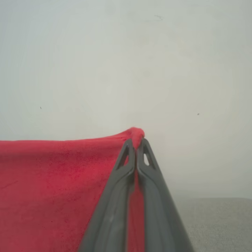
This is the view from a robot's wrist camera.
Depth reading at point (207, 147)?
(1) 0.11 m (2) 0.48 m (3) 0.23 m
(2) 0.48 m
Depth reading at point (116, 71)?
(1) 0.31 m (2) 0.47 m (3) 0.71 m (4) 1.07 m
(2) 0.47 m
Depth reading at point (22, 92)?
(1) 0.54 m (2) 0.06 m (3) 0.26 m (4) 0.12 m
(1) 0.54 m
